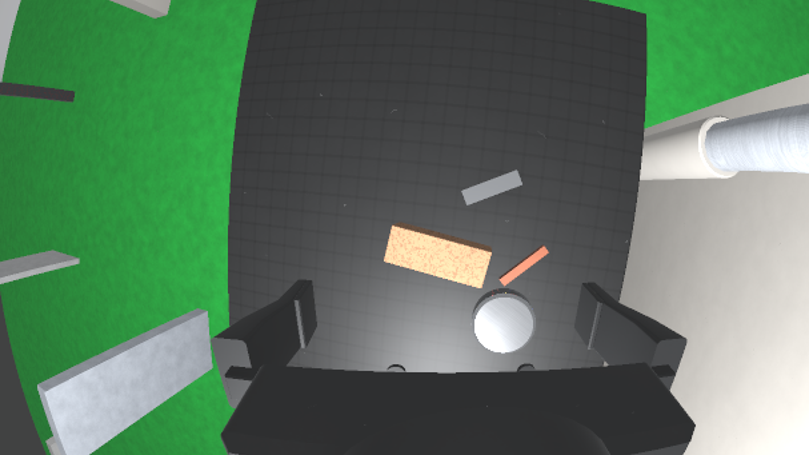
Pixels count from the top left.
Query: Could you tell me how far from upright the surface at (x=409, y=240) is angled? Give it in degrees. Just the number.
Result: 90
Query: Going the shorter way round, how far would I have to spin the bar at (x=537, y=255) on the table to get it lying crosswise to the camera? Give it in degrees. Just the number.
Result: 39
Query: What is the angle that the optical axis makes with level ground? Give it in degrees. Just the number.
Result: 77
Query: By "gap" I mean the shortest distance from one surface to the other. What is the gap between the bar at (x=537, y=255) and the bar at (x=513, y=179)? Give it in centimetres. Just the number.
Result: 8.4
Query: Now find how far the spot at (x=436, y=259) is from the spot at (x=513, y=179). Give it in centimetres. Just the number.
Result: 14.2
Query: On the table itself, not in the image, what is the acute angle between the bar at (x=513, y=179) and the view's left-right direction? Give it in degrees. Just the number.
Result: 22
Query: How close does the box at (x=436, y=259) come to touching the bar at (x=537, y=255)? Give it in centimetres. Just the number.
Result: 2.2
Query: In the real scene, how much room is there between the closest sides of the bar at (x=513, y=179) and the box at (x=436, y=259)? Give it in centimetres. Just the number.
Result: 4.5
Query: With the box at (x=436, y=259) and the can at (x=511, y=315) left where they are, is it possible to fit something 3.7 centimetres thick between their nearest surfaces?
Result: no
